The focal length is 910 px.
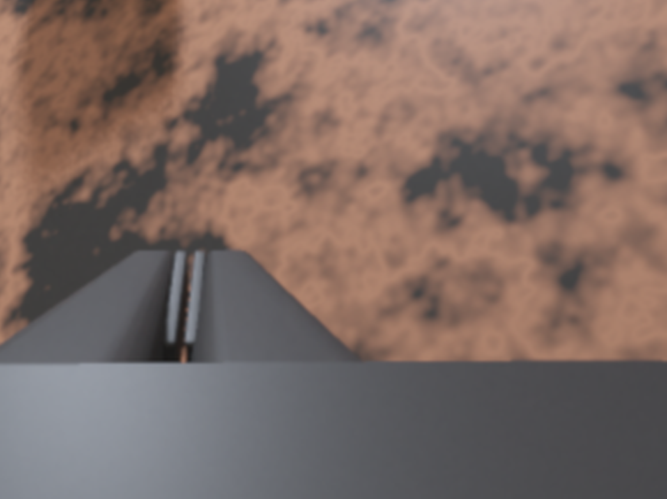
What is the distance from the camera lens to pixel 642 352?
0.544 feet

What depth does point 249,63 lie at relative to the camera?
0.779 ft

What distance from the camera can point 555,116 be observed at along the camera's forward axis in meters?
0.193

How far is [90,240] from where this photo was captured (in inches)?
9.20

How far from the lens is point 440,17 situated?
8.55 inches

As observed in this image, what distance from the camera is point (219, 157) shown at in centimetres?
22.7
